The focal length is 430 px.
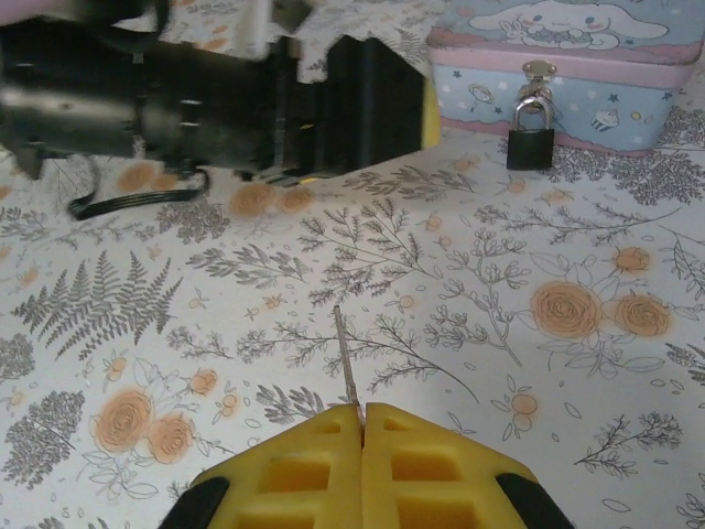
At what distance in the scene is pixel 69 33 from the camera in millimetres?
168

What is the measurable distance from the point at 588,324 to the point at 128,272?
13.64 inches

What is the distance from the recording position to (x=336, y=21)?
1.719 feet

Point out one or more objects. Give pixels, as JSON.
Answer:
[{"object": "key", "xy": [346, 357]}]

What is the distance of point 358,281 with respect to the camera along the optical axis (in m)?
0.304

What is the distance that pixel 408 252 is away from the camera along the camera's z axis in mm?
308

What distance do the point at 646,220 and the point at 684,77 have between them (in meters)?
0.088

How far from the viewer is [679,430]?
0.699 feet

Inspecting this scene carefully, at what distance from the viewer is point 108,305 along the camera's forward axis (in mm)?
343

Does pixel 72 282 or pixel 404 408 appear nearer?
pixel 404 408

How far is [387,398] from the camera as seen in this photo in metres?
0.254

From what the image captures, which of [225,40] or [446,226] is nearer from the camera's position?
[446,226]

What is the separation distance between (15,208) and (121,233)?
159 mm

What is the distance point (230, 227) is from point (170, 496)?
0.201 metres

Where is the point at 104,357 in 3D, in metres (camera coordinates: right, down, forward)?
(-0.186, 0.069, 0.314)

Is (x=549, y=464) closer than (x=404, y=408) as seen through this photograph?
Yes

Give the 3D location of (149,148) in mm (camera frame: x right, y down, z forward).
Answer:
(-94, -53, 195)

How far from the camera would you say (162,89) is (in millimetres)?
184
